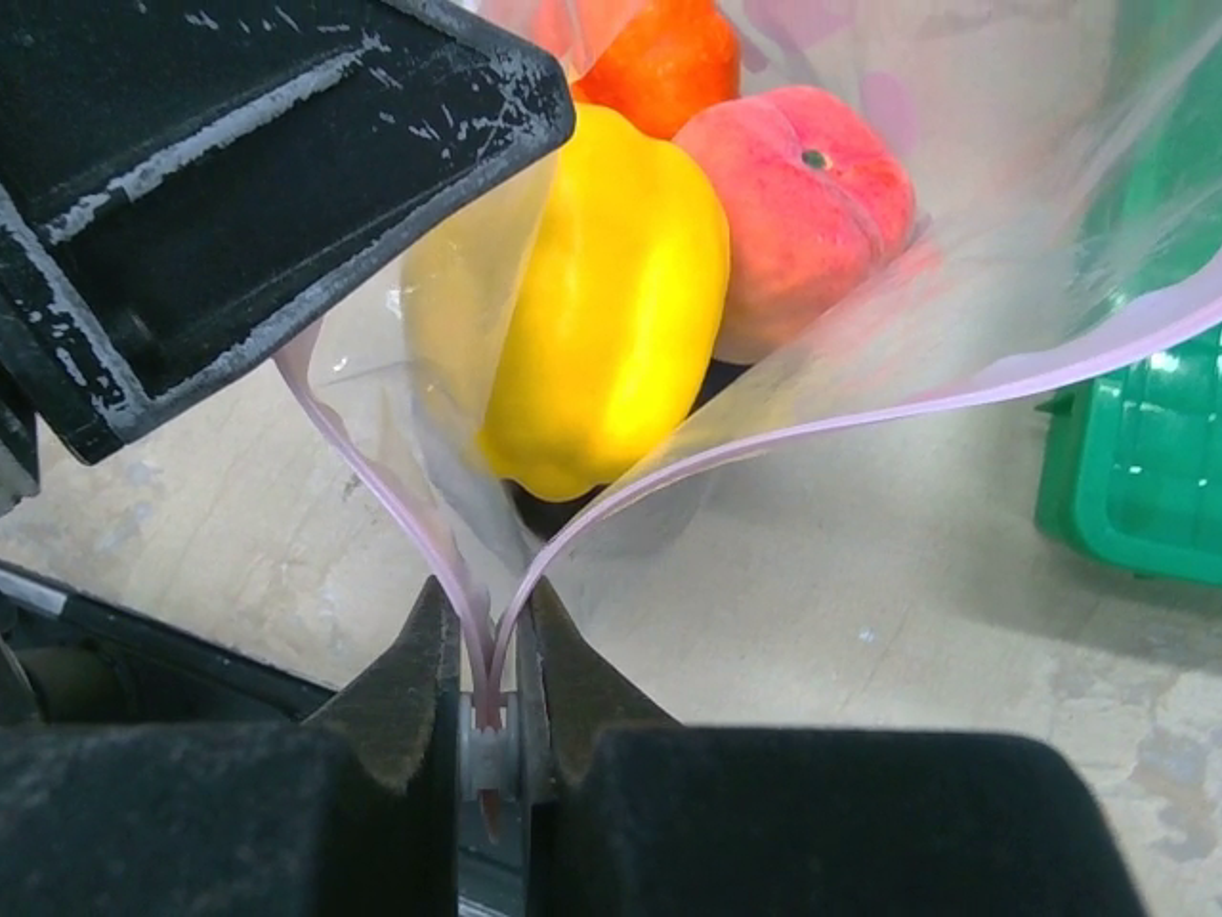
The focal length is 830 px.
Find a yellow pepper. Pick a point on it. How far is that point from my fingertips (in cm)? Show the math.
Where the fingertips would meet: pixel (493, 616), depth ≈ 14.8 cm
Yellow pepper: pixel (627, 272), depth ≈ 17.6 cm
Forward = object depth − fingertip depth = 17.6 − 14.8 = 2.8 cm
Right of the fingertips ≈ 2.8 cm
Down from the fingertips ≈ -6.8 cm
Distance = √(forward² + right² + down²) = √(2.8² + 2.8² + (-6.8)²) = 7.9 cm
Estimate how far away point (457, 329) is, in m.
0.176
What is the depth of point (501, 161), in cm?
11.8
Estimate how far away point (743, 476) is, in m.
0.361
